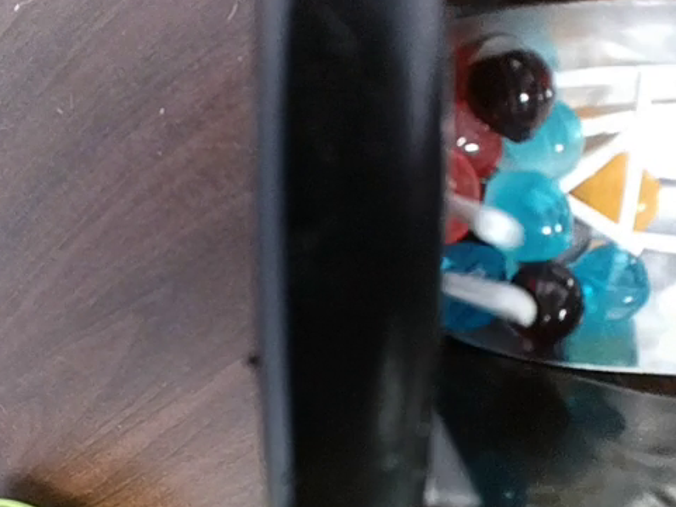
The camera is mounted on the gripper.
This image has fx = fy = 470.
Pixel <40, 319> is how far from the camera? -> 0.164m
Pixel <571, 51> is how far from the camera? -> 0.110m
Pixel <606, 202> is how far from the camera? -> 0.109m
Pixel <226, 232> is how far from the camera? -> 0.148m
Pixel <80, 70> is how far from the camera? -> 0.146m
Pixel <377, 443> is how far from the camera? -> 0.029m
In three-dimensional space, how far apart are pixel <377, 443> and pixel <571, 51>? -> 0.122m
Can you tell if pixel <226, 31> is more than 0.06m away from the camera? Answer yes or no. -> Yes
